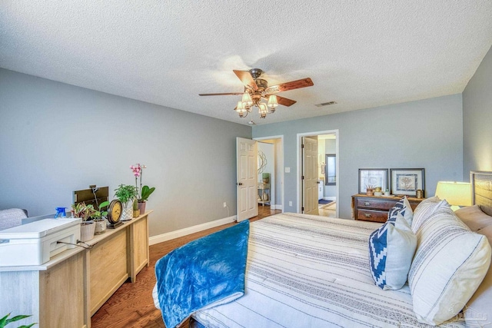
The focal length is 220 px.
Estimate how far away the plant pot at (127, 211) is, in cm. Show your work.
Opposite edges: (127, 201), (127, 220)
Actual size ≈ 20.9 cm
Size in the image = 220 - 201 = 19 px
Distance = focal length × actual size / size in the image = 220 × 20.9 / 19 = 242.0 cm
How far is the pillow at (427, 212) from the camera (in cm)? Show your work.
Opposite edges: (411, 229), (447, 201)
Actual size ≈ 32.9 cm
Size in the image = √((447 - 411)² + (229 - 201)²) = 46 px
Distance = focal length × actual size / size in the image = 220 × 32.9 / 46 = 157.3 cm
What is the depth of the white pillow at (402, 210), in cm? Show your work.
Opposite edges: (406, 196), (406, 222)
Actual size ≈ 20.1 cm
Size in the image = 222 - 196 = 26 px
Distance = focal length × actual size / size in the image = 220 × 20.1 / 26 = 170.1 cm
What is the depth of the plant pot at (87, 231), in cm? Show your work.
Opposite edges: (87, 221), (87, 241)
Actual size ≈ 15.7 cm
Size in the image = 241 - 221 = 20 px
Distance = focal length × actual size / size in the image = 220 × 15.7 / 20 = 172.7 cm
